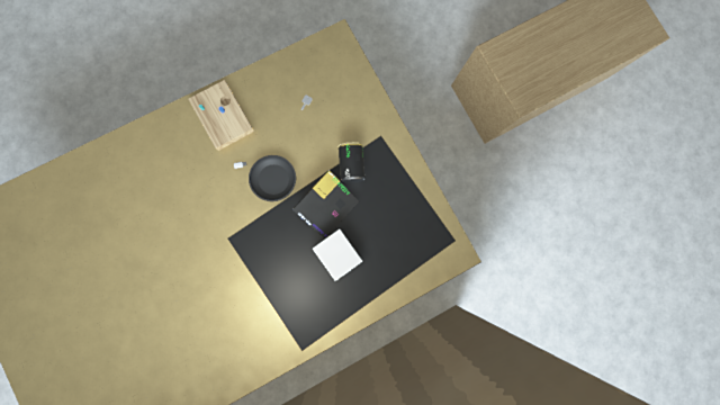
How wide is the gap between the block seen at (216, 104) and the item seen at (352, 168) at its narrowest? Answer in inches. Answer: 10.5
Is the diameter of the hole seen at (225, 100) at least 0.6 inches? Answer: yes
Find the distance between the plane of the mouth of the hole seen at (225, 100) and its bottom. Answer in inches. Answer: 0.8
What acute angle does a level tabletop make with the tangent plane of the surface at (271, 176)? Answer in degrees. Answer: 0
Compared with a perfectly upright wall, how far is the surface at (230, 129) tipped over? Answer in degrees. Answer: 90
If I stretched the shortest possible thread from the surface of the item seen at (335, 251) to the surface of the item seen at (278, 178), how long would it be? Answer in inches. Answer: 6.8
